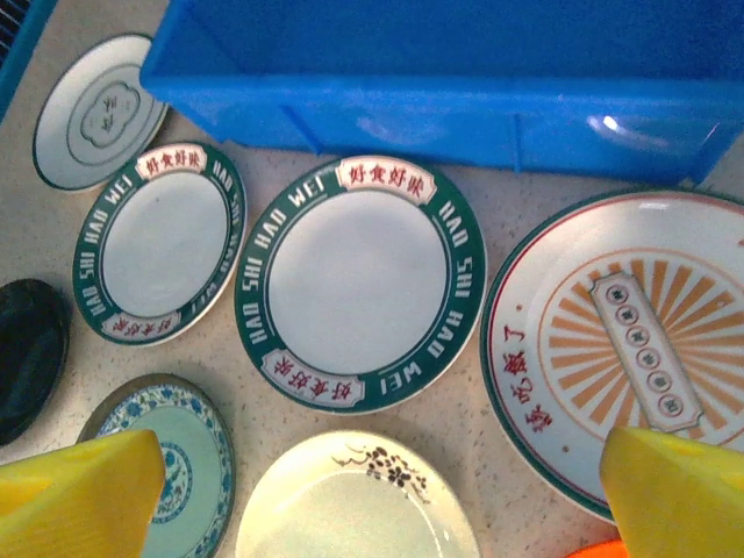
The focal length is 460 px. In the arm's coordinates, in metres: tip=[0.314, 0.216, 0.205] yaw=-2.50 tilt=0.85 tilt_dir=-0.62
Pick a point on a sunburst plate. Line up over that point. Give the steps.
Sunburst plate: at (628, 337)
Where the gripper would land: (487, 446)
Gap right in the image: about 0.083 m
Gap up in the image: about 0.056 m
Image right, in the arm's axes = (cos(yaw), sin(yaw)) = (cos(-2.50), sin(-2.50)) = (-0.801, -0.598)
Image up, in the arm's axes = (-sin(yaw), cos(yaw)) = (0.598, -0.801)
Move = gap right * image right + gap up * image up = 0.083 * (-0.801, -0.598) + 0.056 * (0.598, -0.801) = (-0.033, -0.094) m
Goal = tip + move = (0.314, 0.216) + (-0.033, -0.094) = (0.281, 0.122) m
Distance to move = sqrt((-0.033)^2 + (-0.094)^2) = 0.100 m
Lined up before the move (within 0.02 m)? 0.100 >= 0.02, so no
